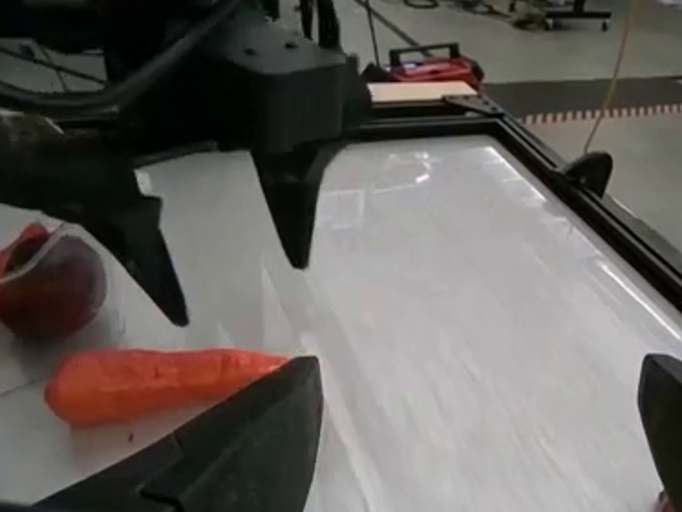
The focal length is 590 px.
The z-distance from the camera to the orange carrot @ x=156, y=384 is 34.6 centimeters.
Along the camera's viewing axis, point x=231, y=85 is 24.2 centimeters out.
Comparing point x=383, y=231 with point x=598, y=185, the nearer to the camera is point x=383, y=231.
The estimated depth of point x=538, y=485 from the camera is 31.8 centimeters.
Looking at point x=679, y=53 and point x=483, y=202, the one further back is point x=679, y=53.
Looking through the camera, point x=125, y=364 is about 34.7 centimeters away.
